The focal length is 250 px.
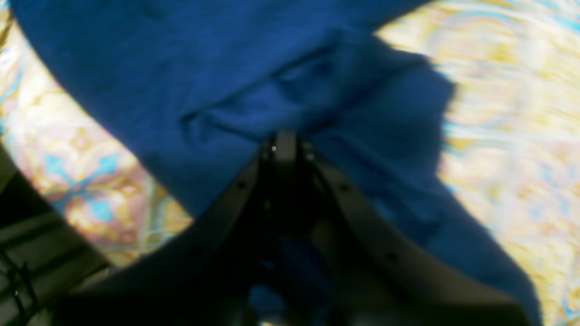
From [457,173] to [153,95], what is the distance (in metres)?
0.22

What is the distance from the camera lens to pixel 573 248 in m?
0.20

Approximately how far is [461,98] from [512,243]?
12.5cm

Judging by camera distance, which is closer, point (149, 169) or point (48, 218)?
point (149, 169)

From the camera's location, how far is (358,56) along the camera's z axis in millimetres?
154

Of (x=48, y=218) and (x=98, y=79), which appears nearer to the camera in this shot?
(x=98, y=79)

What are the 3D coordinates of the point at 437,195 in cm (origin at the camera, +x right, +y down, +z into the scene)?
(11.0, 2.4, 18.5)

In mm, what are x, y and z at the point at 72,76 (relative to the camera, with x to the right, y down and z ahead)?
(-132, -53, 149)

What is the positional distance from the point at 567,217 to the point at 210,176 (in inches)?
11.15

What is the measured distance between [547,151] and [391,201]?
136mm

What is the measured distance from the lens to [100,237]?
17.4 centimetres

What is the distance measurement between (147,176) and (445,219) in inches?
8.70

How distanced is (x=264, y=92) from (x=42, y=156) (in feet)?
0.52

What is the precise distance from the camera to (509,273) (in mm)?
197

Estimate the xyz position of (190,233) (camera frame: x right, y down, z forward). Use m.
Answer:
(-0.026, 0.018, 0.064)

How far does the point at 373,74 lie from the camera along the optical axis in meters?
0.16

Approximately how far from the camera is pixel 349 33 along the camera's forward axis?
0.508 ft

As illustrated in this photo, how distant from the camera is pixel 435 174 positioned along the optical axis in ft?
0.59

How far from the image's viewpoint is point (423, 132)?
168 mm

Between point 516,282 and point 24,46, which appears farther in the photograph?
point 516,282

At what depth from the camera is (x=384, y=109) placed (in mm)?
165
